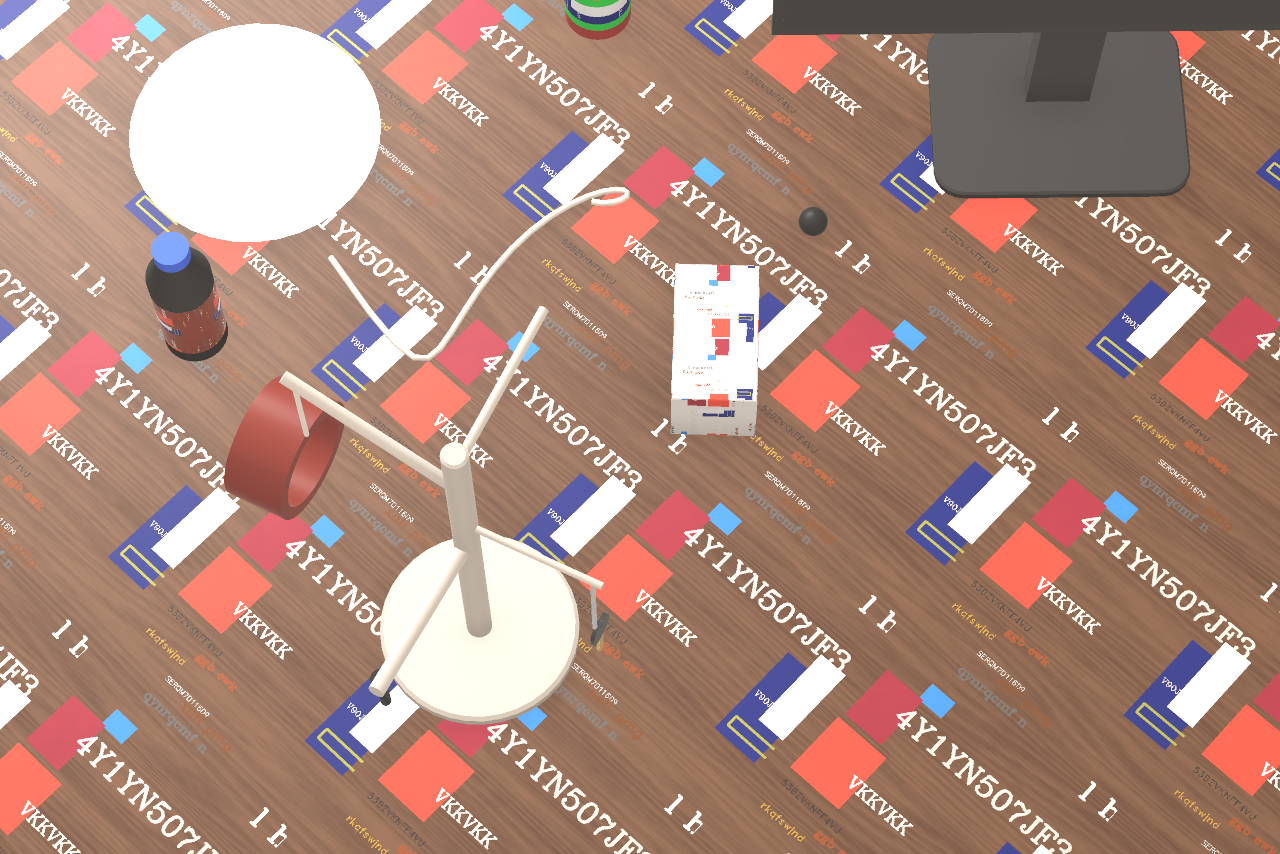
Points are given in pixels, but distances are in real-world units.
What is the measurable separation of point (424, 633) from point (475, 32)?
1.872 feet

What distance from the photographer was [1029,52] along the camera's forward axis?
255.3 centimetres

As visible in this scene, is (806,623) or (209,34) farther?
(209,34)

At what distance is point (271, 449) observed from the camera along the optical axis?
217.9 centimetres

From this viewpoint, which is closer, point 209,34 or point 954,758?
point 954,758

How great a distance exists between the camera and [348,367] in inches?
97.94

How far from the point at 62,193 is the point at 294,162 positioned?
200 mm

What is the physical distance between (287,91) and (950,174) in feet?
1.903

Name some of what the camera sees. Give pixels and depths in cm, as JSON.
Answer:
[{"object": "box", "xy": [715, 350], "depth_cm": 241.6}, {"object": "key", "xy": [598, 632], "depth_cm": 225.2}]

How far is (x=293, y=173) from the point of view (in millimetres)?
2560

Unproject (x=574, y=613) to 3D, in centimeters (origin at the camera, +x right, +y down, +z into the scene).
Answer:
(-5.2, 14.9, 238.1)

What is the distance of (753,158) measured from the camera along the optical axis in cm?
257.0

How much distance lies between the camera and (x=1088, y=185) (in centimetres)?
254.6

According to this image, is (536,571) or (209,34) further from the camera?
(209,34)

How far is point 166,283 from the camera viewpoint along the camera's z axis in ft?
7.815

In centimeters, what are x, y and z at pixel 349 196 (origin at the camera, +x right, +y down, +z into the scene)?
(-24.8, -19.6, 253.7)

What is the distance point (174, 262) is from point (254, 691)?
0.347 metres

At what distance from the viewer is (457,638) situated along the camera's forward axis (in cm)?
237.2
